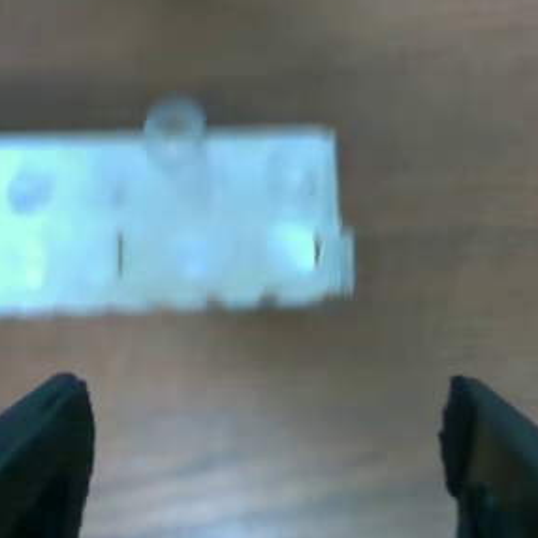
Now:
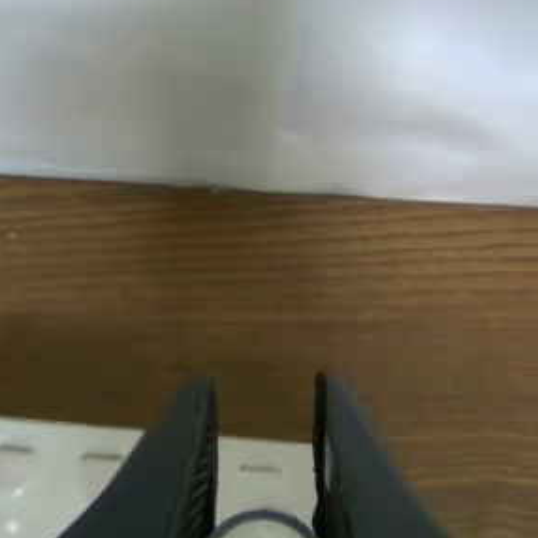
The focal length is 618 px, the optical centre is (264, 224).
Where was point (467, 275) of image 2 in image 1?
[452, 12]
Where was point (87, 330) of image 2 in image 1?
[33, 90]
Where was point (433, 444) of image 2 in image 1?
[410, 189]
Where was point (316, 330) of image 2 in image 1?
[284, 78]
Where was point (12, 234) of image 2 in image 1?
out of view
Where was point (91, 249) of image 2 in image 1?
[28, 3]
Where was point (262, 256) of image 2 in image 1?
[221, 1]
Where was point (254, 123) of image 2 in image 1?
out of view
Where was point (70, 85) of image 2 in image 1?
out of view
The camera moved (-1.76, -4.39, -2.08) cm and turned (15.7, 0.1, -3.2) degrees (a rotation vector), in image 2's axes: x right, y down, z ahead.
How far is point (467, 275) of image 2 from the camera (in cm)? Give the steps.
Match in image 1: (452, 12)
Lens distortion: small
Corrected for the turn = (452, 12) rotated by (-15.7, -0.1, 3.2) degrees = (448, 199)
Shift in y = 199 - 275 = -76 px
Pixels from centre = 199 - 224 = -25 px
Depth = (focal length * move down - pixels from centre * move ahead) / shift = (618 * (-4.39) - (-25) * (-2.08)) / (-76) = (-2713.02 - 52) / (-76) = -2765.02 / (-76) = 36.4 cm
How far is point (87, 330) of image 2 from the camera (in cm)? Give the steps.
Match in image 1: (33, 90)
Lens distortion: small
Corrected for the turn = (33, 90) rotated by (-15.7, -0.1, 3.2) degrees = (40, 249)
Shift in y = 249 - 330 = -81 px
Pixels from centre = 249 - 224 = 25 px
Depth = (focal length * move down - pixels from centre * move ahead) / shift = (618 * (-4.39) - 25 * (-2.08)) / (-81) = (-2713.02 - (-52)) / (-81) = -2661.02 / (-81) = 32.9 cm
